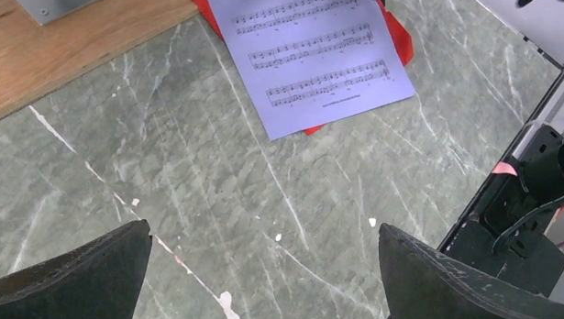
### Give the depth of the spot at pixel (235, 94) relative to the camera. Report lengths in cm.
I'd say 45.4 cm.

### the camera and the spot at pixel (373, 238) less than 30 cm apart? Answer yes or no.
No

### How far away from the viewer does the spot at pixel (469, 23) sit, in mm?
The depth is 609 mm.

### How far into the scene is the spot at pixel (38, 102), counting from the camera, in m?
Around 0.395 m.

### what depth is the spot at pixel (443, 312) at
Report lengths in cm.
Roughly 8.9 cm.

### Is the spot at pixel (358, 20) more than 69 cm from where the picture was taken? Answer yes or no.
No

